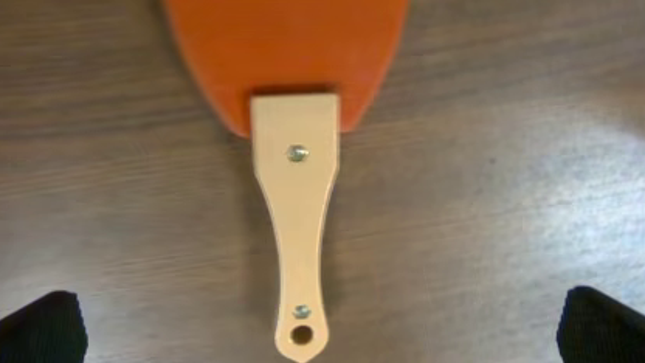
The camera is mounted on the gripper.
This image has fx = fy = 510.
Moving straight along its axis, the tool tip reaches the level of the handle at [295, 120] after 0.110 m.
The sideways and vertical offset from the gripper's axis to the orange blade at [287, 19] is 0.014 m left and 0.028 m up.
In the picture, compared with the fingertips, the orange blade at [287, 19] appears higher.
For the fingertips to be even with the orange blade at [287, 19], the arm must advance 0.123 m.
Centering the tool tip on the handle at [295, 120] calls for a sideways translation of 0.011 m left.
